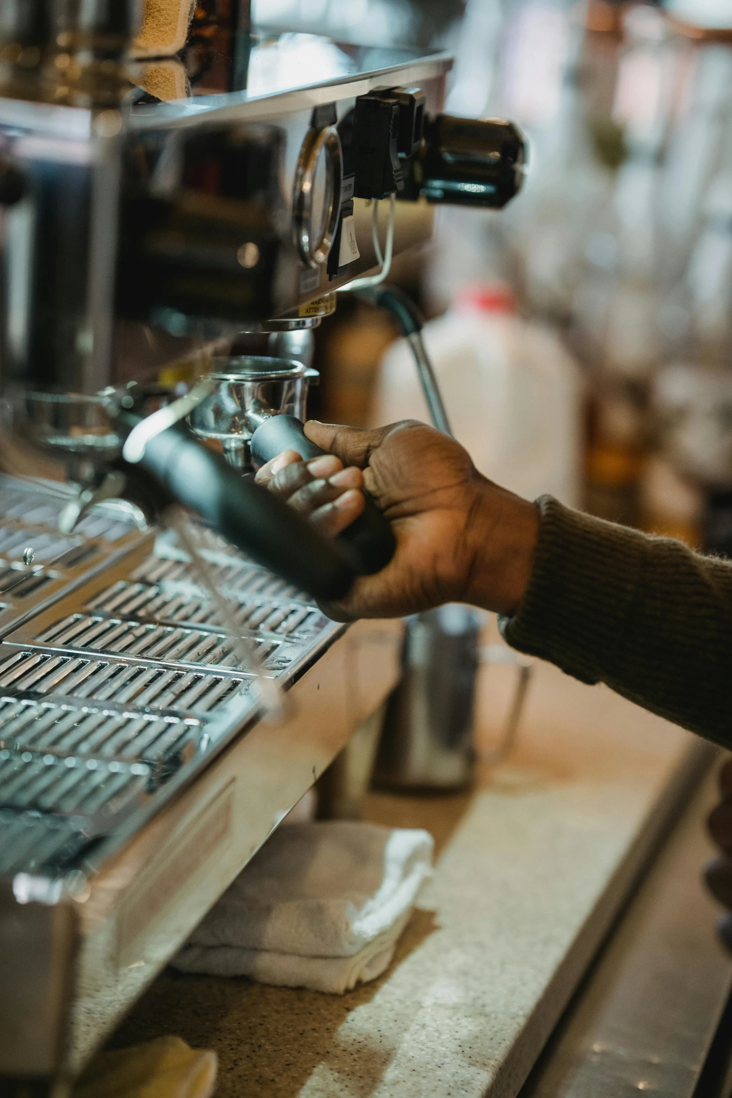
### Of the portafilter basket at 249,401 and the spot at pixel 36,787, which lies nearer to the camera?
the spot at pixel 36,787

### Let me know how far beyond the spot at pixel 671,583 the metal cup at 441,704 sits along the viewing direction. A rough figure will do.
~31 cm

### How far are the metal cup at 441,704 and the spot at pixel 185,155 from each other? A rough figure will do.
~55 cm

### how far away is the spot at pixel 185,155 from the camera in this shot
A rough figure will do.
~74 cm

### Camera distance of the spot at pixel 207,237? A rough figure will do.
~74 cm

### How far does the spot at pixel 36,787 sit from the portafilter basket at 249,401? A rough figure will do.
~24 cm

### how far is it the spot at pixel 207,237 to the spot at pixel 671,583
A rough figure will do.
~31 cm

